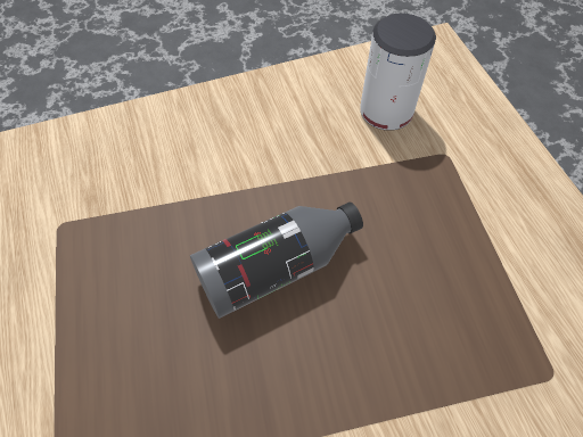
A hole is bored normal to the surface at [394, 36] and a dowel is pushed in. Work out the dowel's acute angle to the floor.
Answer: 90 degrees
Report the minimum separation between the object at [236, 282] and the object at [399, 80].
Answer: 13.6 cm
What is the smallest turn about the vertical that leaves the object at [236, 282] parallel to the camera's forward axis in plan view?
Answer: 61 degrees
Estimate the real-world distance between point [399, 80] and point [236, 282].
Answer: 28.0 cm
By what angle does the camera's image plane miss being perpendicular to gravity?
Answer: 31 degrees
